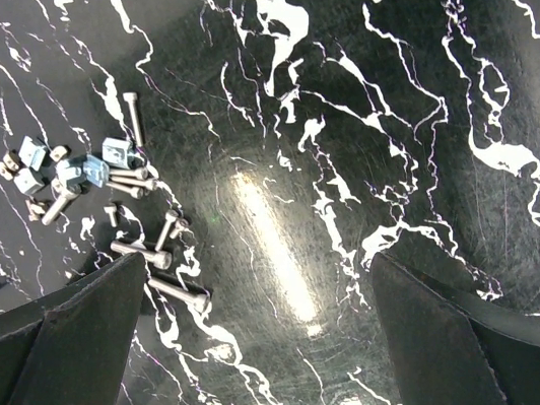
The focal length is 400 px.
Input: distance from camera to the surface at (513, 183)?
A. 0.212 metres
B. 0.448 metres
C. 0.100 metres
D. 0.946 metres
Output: A
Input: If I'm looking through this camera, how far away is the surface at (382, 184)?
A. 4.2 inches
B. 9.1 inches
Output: B
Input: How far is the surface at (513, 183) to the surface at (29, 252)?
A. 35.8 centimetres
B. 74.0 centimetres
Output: A
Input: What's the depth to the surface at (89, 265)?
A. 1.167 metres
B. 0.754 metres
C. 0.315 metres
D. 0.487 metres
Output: C
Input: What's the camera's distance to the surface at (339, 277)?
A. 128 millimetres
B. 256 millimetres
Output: B
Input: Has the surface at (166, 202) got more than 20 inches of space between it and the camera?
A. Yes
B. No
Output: B
